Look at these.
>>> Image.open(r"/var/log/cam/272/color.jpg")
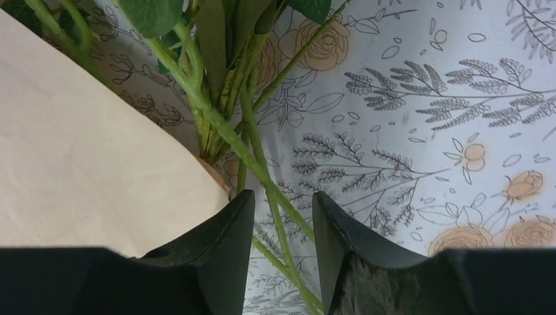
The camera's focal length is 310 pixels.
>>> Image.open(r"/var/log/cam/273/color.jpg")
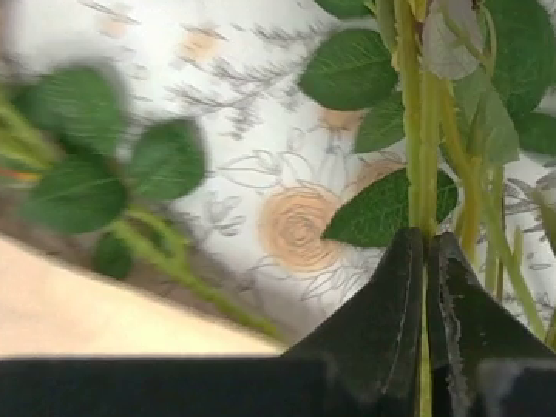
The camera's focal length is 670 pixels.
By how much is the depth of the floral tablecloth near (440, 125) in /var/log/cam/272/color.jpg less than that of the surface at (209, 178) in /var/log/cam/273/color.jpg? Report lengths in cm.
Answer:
14.7
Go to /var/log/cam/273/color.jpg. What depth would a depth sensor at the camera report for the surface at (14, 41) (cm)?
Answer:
32.0
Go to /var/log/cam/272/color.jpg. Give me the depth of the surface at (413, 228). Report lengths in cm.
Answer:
19.3
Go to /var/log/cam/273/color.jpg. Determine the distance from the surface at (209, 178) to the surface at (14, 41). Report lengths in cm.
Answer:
10.4
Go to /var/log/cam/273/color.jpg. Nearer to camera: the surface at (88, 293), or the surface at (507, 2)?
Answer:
surface at (507, 2)
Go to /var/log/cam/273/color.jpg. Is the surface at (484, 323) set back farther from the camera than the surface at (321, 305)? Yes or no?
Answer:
No
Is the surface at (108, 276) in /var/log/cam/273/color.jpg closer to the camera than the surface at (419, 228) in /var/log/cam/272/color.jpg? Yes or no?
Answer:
No
